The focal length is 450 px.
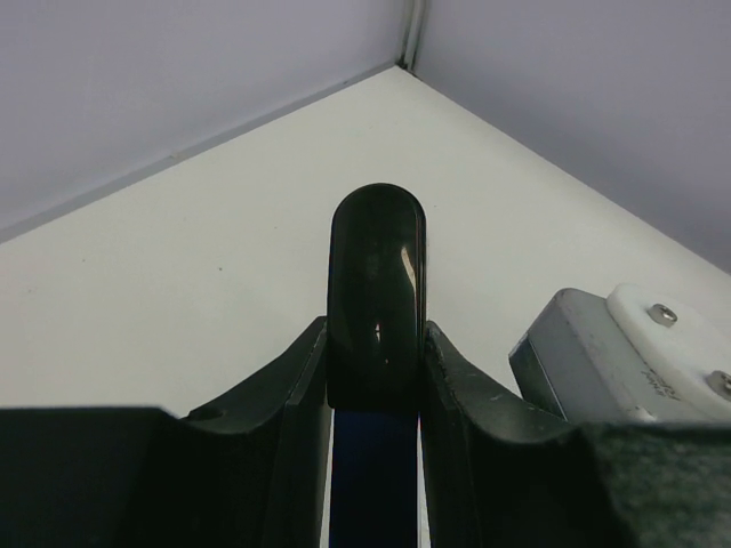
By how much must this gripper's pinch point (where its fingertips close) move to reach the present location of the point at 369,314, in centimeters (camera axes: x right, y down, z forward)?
(-0.1, -0.9, -3.0)

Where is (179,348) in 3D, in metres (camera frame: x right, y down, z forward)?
(-0.171, 0.066, 0.396)

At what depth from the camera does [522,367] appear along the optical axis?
0.339ft

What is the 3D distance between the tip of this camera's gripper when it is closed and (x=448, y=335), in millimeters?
300

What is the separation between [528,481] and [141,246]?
1.593 ft

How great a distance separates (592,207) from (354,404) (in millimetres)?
555

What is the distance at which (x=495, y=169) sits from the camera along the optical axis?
0.598 meters

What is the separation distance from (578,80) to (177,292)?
1.858 feet

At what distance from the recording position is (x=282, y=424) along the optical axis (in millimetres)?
69

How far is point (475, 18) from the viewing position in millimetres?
652

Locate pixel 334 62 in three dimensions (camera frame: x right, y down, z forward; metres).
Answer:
(-0.056, -0.317, 0.663)

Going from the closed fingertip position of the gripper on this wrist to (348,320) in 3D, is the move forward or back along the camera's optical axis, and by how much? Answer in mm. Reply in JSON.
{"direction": "back", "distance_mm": 29}

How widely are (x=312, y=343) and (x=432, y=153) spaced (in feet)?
1.725

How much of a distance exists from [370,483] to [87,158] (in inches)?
20.25

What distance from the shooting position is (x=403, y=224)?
122 mm

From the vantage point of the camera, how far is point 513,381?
1.367 feet

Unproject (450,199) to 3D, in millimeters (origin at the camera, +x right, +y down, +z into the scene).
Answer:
(98, -94, 553)

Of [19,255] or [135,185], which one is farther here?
[135,185]

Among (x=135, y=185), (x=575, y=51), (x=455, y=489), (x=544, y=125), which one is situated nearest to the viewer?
(x=455, y=489)

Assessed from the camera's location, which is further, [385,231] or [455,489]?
[385,231]

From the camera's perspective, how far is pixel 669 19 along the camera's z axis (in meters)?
0.492

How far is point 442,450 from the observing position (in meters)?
0.081

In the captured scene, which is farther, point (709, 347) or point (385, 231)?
point (385, 231)

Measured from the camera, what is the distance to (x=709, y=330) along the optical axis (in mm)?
95

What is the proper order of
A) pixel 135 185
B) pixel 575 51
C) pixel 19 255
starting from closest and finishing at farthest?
1. pixel 19 255
2. pixel 135 185
3. pixel 575 51

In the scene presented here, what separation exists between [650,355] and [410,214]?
0.066m

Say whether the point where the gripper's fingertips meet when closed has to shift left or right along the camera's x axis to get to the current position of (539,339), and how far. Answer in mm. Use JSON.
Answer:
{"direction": "right", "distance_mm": 37}
